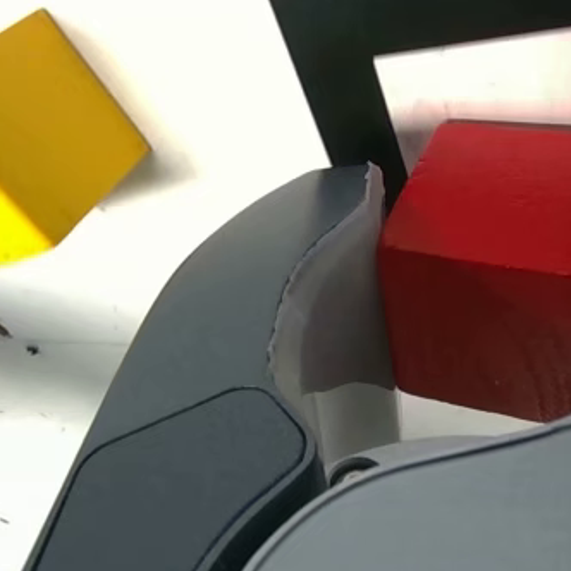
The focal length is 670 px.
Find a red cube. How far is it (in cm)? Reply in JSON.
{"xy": [506, 234], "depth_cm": 10.7}
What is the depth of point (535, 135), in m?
0.13
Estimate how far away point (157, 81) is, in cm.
15.7
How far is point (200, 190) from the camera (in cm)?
17.6
